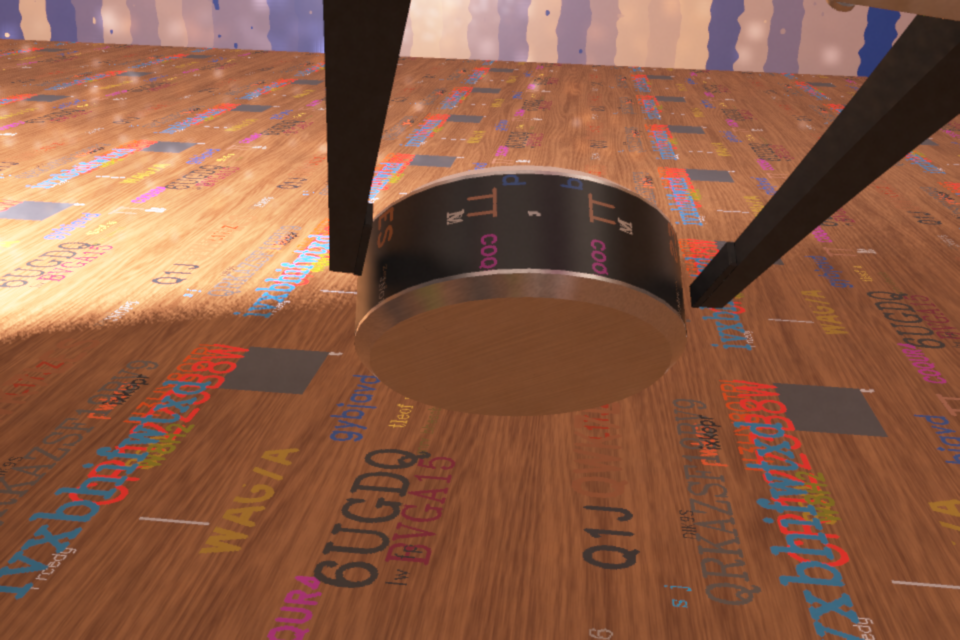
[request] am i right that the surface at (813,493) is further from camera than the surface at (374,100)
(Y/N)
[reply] Y.
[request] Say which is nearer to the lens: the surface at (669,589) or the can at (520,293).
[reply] The can at (520,293).
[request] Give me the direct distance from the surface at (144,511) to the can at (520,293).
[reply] 0.295 metres.
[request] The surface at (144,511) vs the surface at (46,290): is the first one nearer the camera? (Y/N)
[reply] Y.
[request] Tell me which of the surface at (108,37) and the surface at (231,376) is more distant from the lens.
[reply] The surface at (108,37).
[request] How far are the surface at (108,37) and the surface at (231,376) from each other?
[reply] 2.028 metres.
